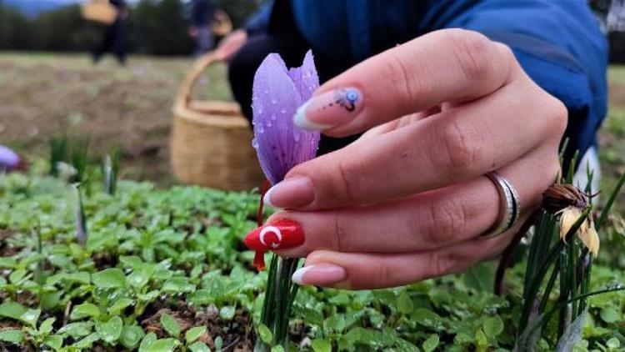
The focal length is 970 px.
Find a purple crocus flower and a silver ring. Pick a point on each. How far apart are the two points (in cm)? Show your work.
Purple crocus flower: pixel (280, 114), depth ≈ 30.5 cm
Silver ring: pixel (506, 205), depth ≈ 33.2 cm
Difference in the image plane ≈ 8.2 cm
Depth difference = 33.2 - 30.5 = 2.7 cm
Distance = sqrt(difference in the image plane^2 + depth difference^2) = sqrt(8.2^2 + 2.7^2) = 8.6 cm
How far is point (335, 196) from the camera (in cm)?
30.8
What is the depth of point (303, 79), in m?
0.31
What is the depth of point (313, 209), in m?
0.32
